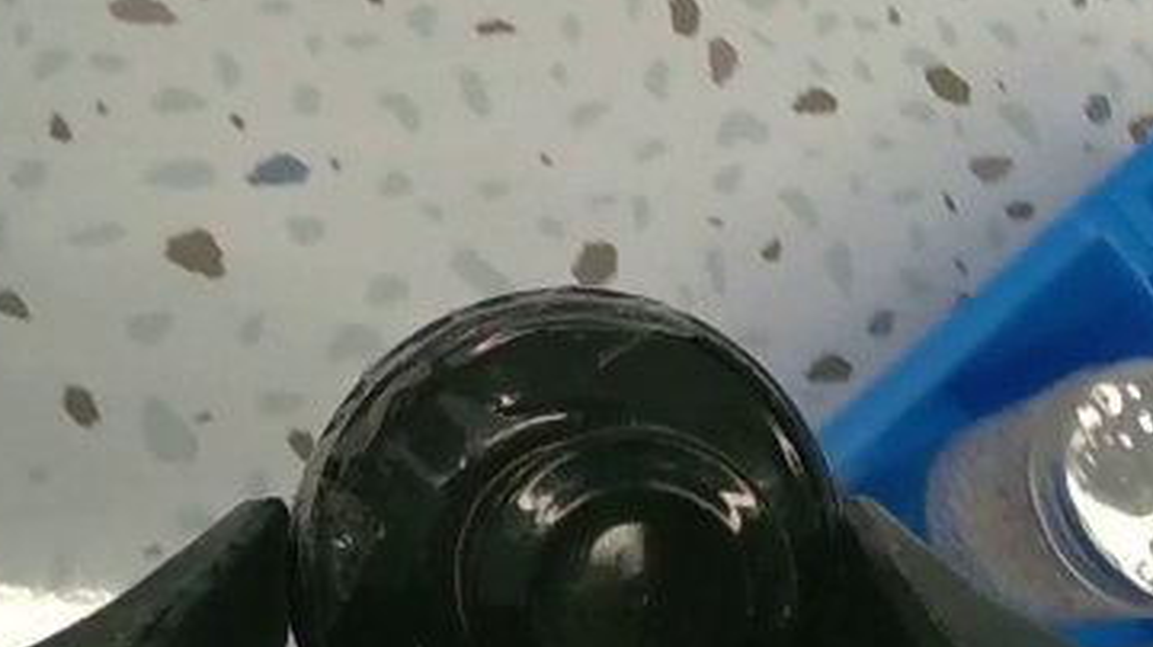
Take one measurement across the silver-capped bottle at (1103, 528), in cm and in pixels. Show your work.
Physical size ≈ 5.5 cm
Edges: (1056, 385), (1133, 616)
Size in the image = √((1133 − 1056)² + (616 − 385)²) = 243 px
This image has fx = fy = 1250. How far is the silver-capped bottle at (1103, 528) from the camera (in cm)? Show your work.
Depth = focal length × physical size ÷ size in the image = 1250 × 5.5 ÷ 243 = 28.3 cm
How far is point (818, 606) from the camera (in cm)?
12.4
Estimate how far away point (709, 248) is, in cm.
44.6
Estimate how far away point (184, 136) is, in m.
0.40
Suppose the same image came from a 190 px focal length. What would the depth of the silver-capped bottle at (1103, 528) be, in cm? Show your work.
Depth = focal length × physical size ÷ size in the image = 190 × 5.5 ÷ 243 = 4.3 cm
